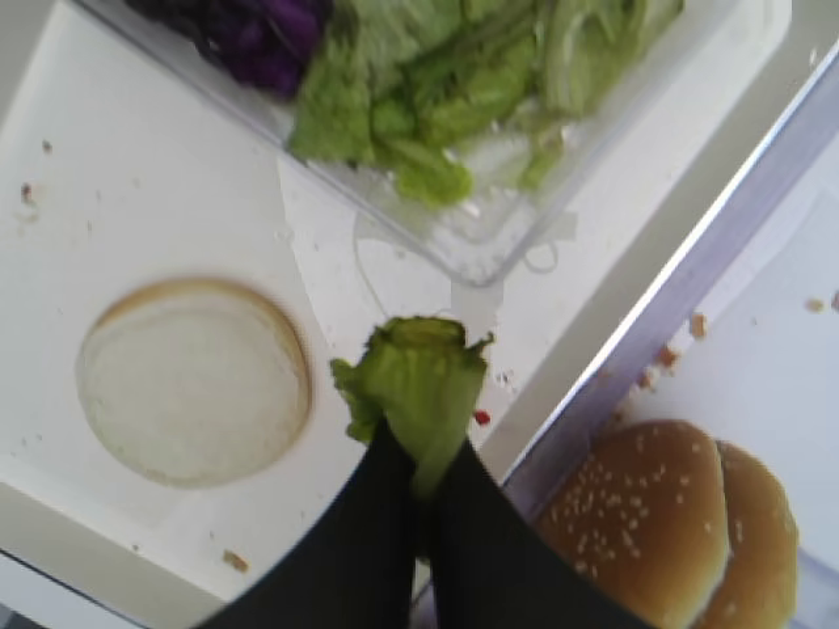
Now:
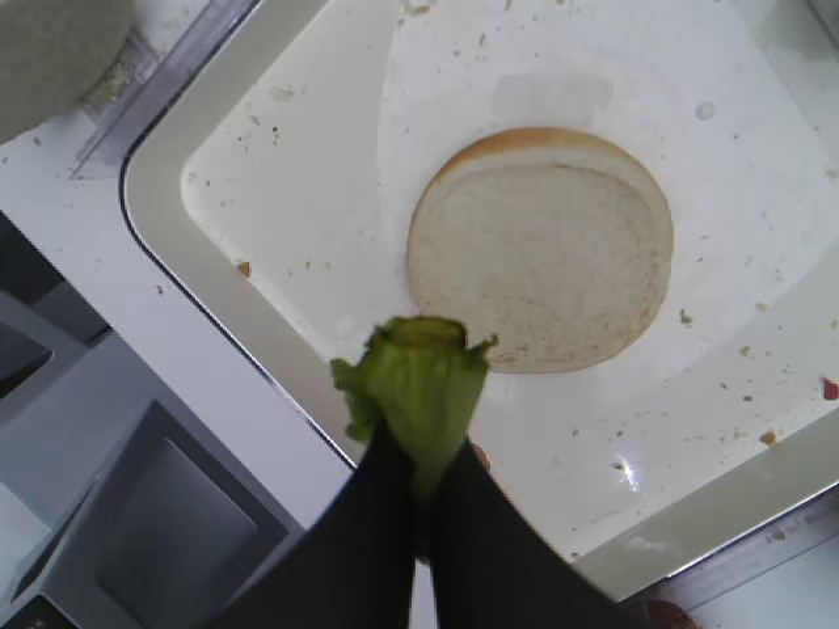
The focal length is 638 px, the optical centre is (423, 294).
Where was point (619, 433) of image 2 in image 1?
hidden
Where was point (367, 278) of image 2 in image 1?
[78, 440]
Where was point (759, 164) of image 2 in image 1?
[338, 261]
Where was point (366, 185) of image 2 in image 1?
[45, 364]
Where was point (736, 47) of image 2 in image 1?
[280, 181]
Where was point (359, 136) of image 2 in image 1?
[24, 327]
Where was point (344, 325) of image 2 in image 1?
[76, 485]
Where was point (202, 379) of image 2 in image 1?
out of view
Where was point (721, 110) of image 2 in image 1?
[292, 229]
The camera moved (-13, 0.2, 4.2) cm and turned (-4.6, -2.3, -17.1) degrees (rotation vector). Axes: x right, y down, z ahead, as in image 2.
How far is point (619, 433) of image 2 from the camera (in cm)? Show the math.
Match in image 1: hidden, so can't triangulate
Estimated depth ≈ 25.6 cm
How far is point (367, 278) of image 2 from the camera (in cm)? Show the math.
Match in image 1: (78, 440)
Lens distortion: small
Corrected for the turn = (78, 440) rotated by (4.6, 2.3, 17.1) degrees = (94, 285)
Disparity in x = 94 − 367 = -273 px
Pixels from centre = 94 − 423 = -329 px
Depth = (focal length × move right − pixels from centre × move ahead) / disparity = (638 × (-13) − (-329) × 4.2) / (-273) = (-8294 − (-1381.8)) / (-273) = -6912.2 / (-273) = 25.3 cm
